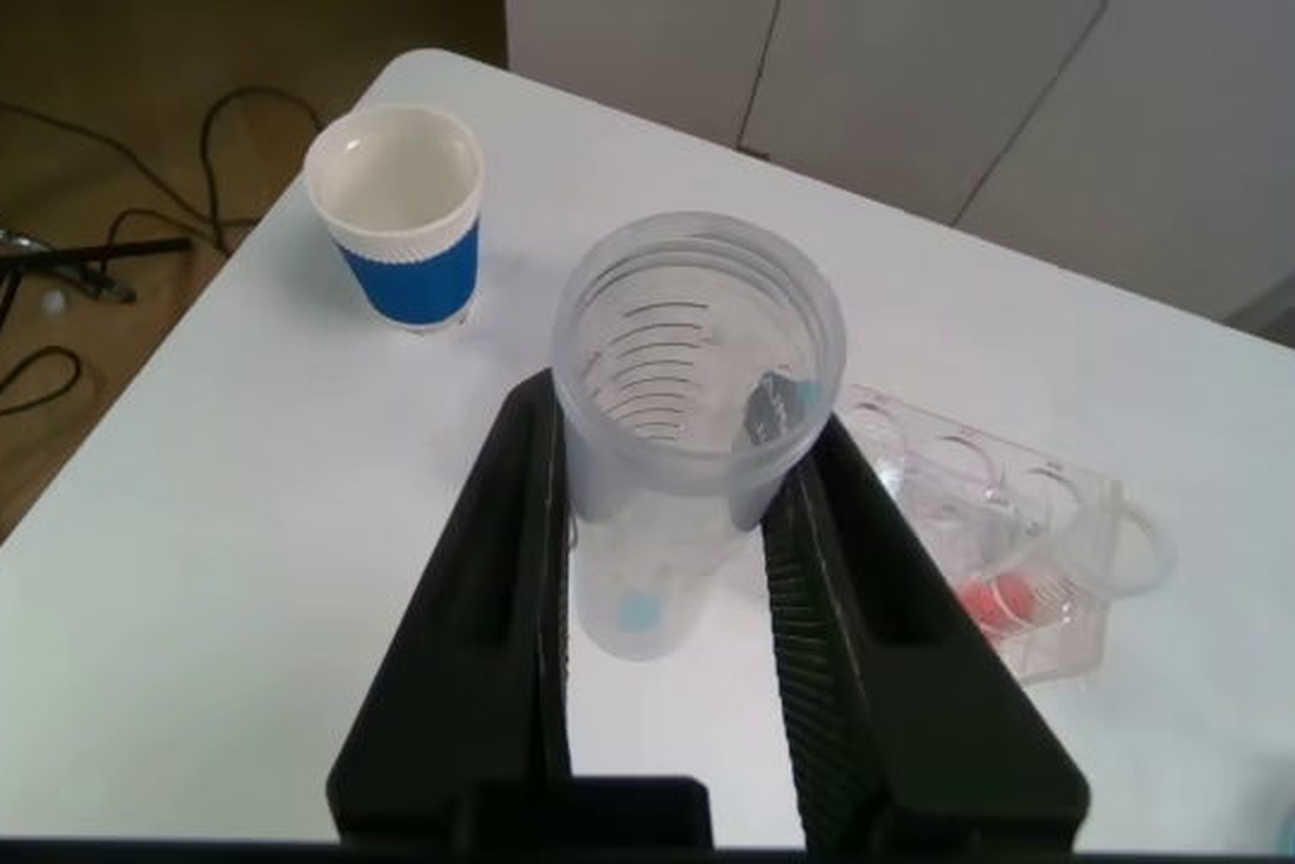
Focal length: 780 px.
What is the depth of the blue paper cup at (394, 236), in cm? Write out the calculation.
True size ~ 10.1 cm
Edges: (394, 106), (394, 322)
Apparent size = 322 - 106 = 216 px
Depth = focal length * true size / apparent size = 780 * 10.1 / 216 = 36.5 cm
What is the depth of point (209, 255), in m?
1.350
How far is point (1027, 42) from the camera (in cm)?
100.3
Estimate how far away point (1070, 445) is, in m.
0.395
